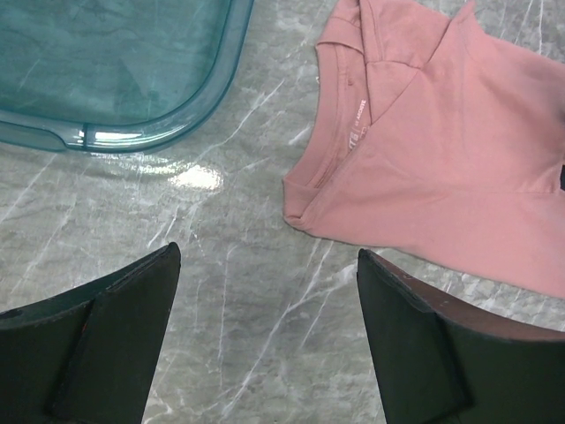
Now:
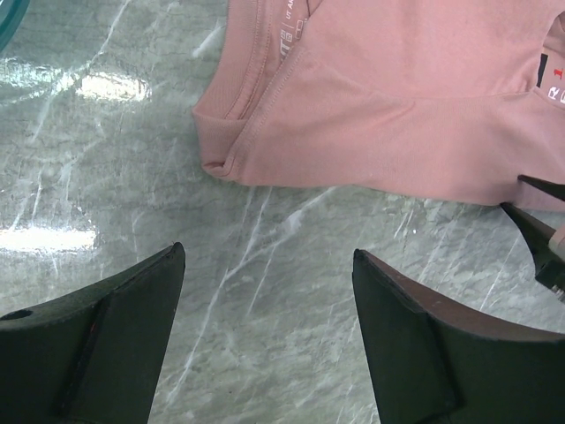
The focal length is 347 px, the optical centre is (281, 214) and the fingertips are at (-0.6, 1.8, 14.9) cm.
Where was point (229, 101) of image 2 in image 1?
[310, 175]
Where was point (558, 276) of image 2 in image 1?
out of view
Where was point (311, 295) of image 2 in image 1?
[355, 342]
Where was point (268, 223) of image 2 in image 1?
[326, 271]
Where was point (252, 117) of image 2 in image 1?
[324, 187]
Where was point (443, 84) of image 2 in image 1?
[475, 180]
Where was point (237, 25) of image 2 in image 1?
[321, 126]
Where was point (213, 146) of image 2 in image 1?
[294, 204]
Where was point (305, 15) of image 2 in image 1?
[369, 124]
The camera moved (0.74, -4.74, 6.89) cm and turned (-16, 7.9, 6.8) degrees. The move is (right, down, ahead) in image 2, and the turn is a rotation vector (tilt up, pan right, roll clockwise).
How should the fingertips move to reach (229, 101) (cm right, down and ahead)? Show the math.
Match in image 1: (310, 175)
Lens distortion: small
With the camera's turn undone = (310, 175) rotated by (16, -7.9, -6.8) degrees = (251, 71)
Shift in y = 71 - 101 = -30 px
Pixels from centre = 71 - 214 = -143 px
Depth = (focal length × move down - pixels from centre × move ahead) / shift = (347 × (-4.74) - (-143) × 6.89) / (-30) = (-1644.78 - (-985.27)) / (-30) = -659.51 / (-30) = 22.0 cm
Right of the camera = (x - centre x) × depth / focal length = (229 - 281) × 22.0 / 347 = -3.3 cm
Down from the camera = (y - centre y) × depth / focal length = (101 - 214) × 22.0 / 347 = -7.2 cm
Offset = (right, down, depth) - fingertips = (-3.3, -7.2, 22.0) - (-0.6, 1.8, 14.9) = (-2.7, -9.0, 7.1) cm
If I closed now, would that point be between the fingertips? no
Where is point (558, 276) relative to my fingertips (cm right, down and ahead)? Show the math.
Match in image 1: out of view, so can't triangulate
Depth by eye ≈ 23.8 cm
Right of the camera ≈ 19.3 cm
Down from the camera ≈ 4.3 cm
Offset = (right, down, depth) - fingertips = (19.3, 4.3, 23.8) - (-0.6, 1.8, 14.9) = (19.9, 2.5, 8.9) cm
If I closed now, would that point be between the fingertips? no
